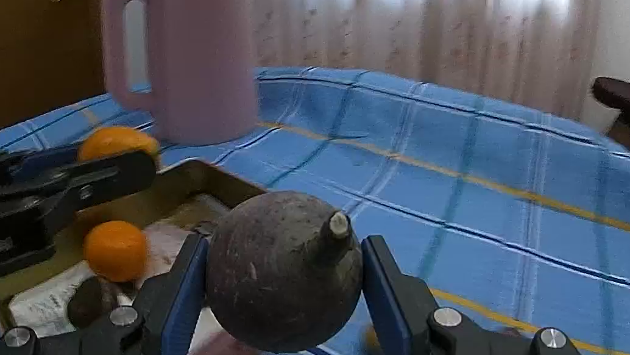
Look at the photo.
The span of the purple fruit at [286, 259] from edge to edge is forty-four millimetres.
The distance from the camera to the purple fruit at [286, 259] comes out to ninety-three millimetres.
